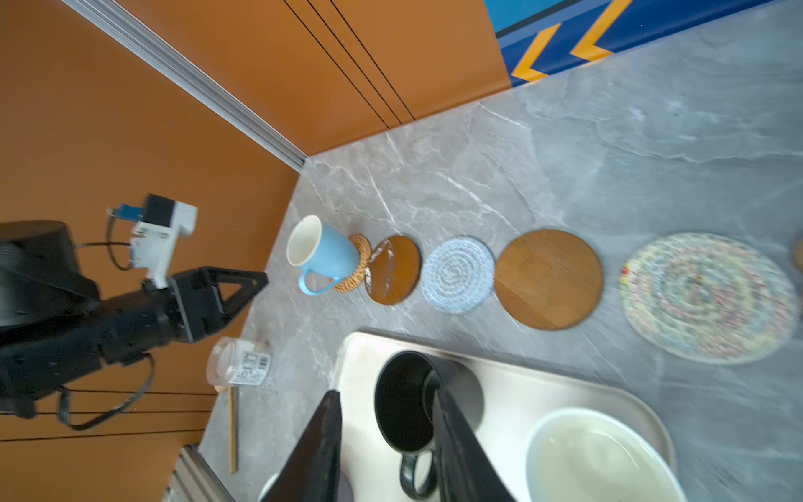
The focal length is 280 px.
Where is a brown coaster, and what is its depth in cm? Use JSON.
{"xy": [548, 285], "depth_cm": 31.1}
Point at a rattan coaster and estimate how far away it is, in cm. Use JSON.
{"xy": [361, 243], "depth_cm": 52.8}
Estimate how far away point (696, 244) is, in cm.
25.4
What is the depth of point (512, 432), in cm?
28.6
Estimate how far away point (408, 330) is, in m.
0.405
